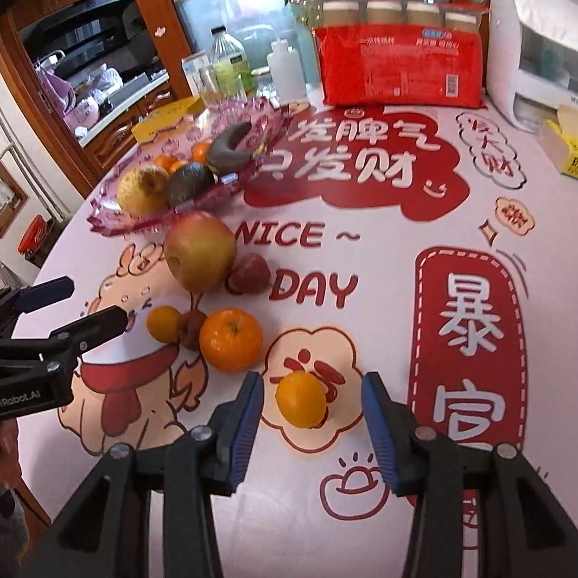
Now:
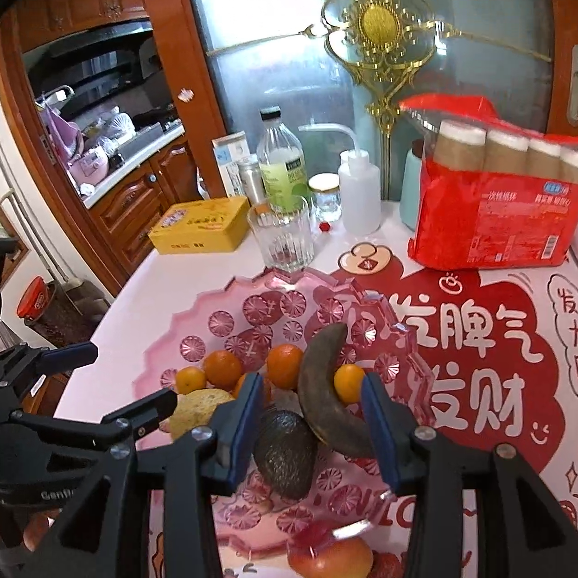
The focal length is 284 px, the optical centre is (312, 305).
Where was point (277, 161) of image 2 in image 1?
[224, 59]
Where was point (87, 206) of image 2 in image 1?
[82, 145]
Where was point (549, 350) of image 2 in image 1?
[448, 145]
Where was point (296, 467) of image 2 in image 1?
[189, 183]
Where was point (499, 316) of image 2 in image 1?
[396, 126]
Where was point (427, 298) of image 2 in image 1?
[331, 120]
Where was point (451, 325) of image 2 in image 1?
[347, 130]
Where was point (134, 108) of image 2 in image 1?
[121, 65]
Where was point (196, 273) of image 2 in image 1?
hidden
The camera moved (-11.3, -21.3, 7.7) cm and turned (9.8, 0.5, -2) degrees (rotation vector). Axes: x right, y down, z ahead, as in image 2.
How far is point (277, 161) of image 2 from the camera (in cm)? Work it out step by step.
In image 1: (224, 59)
Lens distortion: too large to triangulate
Depth by eye ≈ 39.4 cm
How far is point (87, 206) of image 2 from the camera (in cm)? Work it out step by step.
In image 1: (82, 145)
Lens distortion: too large to triangulate
Depth by eye ≈ 85.1 cm
